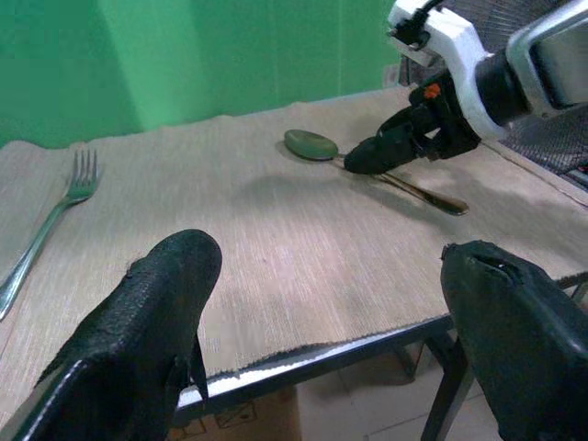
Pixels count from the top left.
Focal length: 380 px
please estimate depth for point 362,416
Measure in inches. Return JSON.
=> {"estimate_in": 32.0}
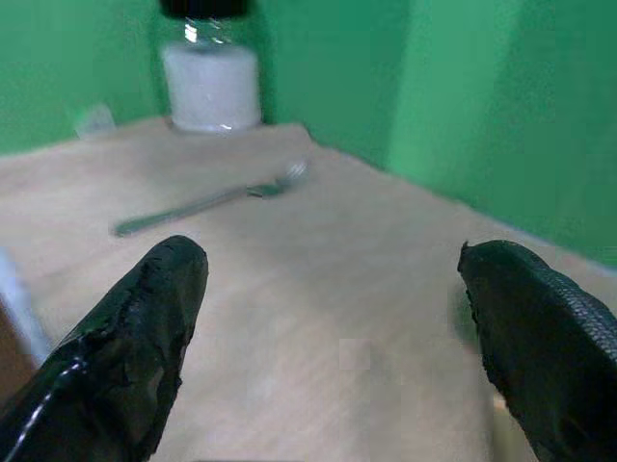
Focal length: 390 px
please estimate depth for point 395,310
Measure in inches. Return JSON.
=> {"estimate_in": 10.4}
